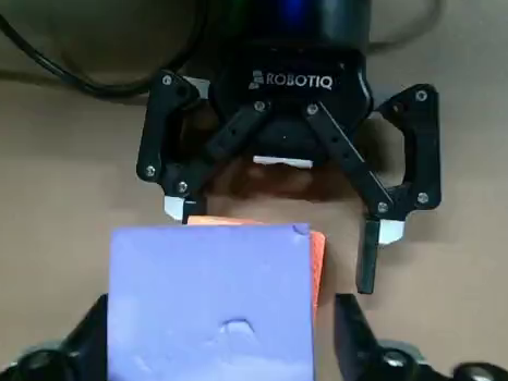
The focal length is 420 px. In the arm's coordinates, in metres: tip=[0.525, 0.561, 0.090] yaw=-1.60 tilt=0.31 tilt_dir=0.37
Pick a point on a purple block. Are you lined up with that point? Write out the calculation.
Purple block: at (210, 317)
Where the gripper would land: (231, 302)
Error right in the image: about -0.001 m
Error up in the image: about 0.000 m
Image right, in the arm's axes = (cos(yaw), sin(yaw)) = (cos(-1.60), sin(-1.60)) = (-0.029, -1.000)
Image up, in the arm's axes = (-sin(yaw), cos(yaw)) = (1.000, -0.029)
Move = error right * image right + error up * image up = -0.001 * (-0.029, -1.000) + 0.000 * (1.000, -0.029) = (0.000, 0.001) m
Target = tip + move = (0.525, 0.561) + (0.000, 0.001) = (0.525, 0.562) m
Length of the move = sqrt(0.000^2 + 0.001^2) = 0.001 m
Lined up (within 0.02 m)? 0.001 < 0.02, so yes
